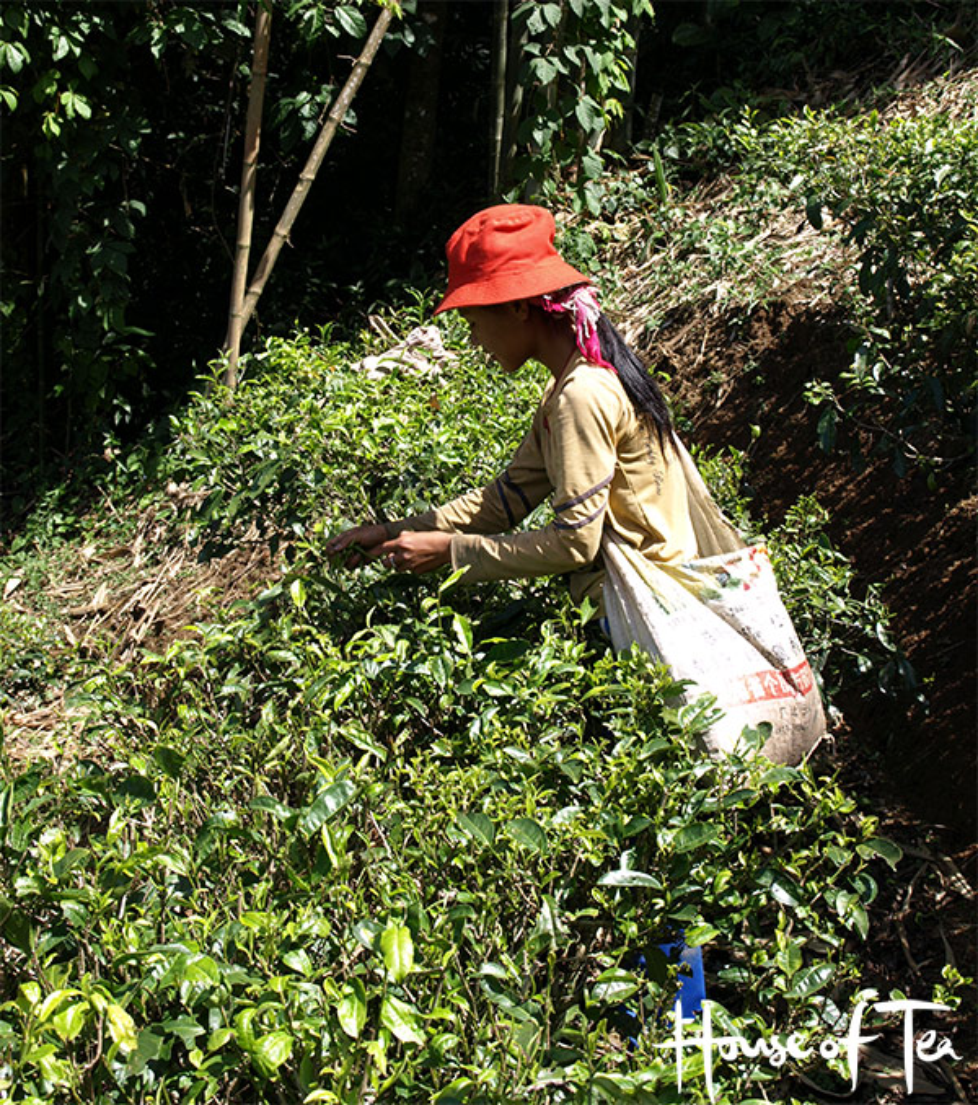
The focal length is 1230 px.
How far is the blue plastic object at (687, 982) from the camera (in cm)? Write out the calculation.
Edge pixels: (671, 942), (693, 1018)
Physical size ≈ 14.2 cm
Size in pixels = √((693 − 671)² + (1018 − 942)²) = 79 px
Depth = focal length × physical size ÷ size in pixels = 1230 × 14.2 ÷ 79 = 221.1 cm
